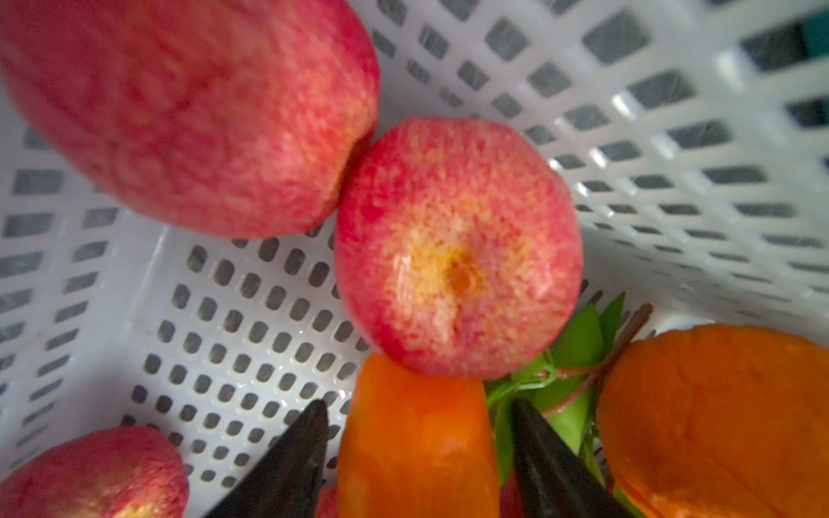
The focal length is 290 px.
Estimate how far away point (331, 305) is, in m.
0.112
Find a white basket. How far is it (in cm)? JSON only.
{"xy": [162, 326], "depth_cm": 10.7}
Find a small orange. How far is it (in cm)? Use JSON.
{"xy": [416, 448], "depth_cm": 6.7}
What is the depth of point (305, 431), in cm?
8.1
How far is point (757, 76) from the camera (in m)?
0.034
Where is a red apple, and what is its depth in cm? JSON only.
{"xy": [459, 241], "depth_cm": 5.1}
